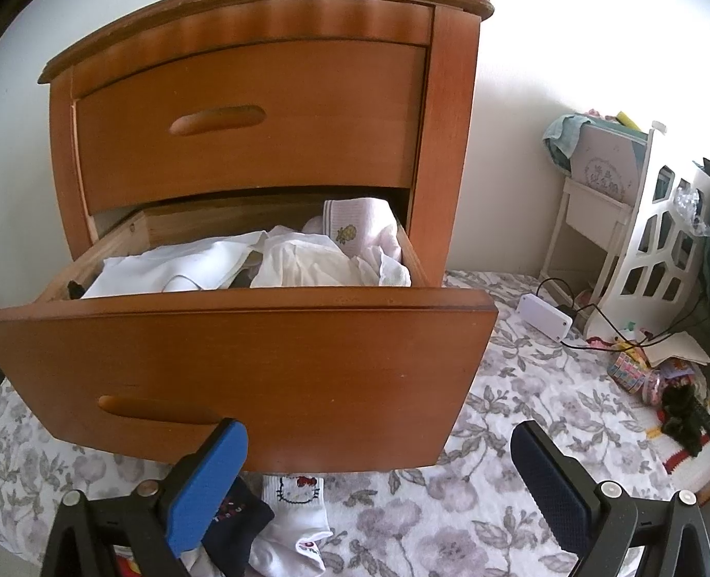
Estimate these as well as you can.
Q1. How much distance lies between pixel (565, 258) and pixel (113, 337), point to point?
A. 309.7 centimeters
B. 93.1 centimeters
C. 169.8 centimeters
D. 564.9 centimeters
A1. B

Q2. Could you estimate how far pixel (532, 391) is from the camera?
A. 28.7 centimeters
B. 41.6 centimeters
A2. B

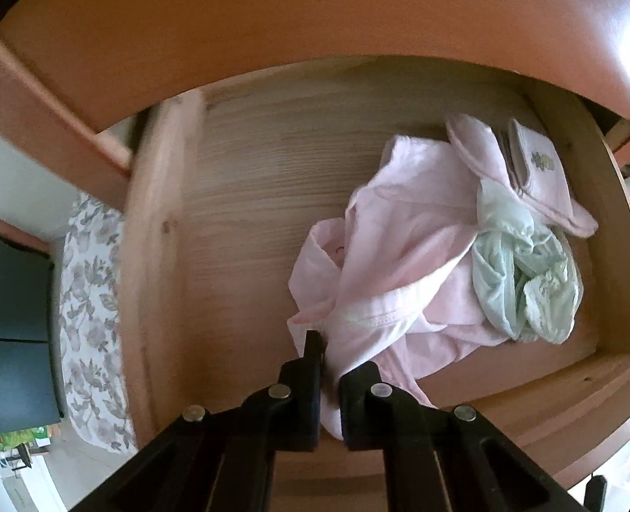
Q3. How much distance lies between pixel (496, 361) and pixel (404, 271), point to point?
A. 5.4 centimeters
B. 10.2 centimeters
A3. B

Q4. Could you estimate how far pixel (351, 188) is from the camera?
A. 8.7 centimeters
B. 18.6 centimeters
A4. B

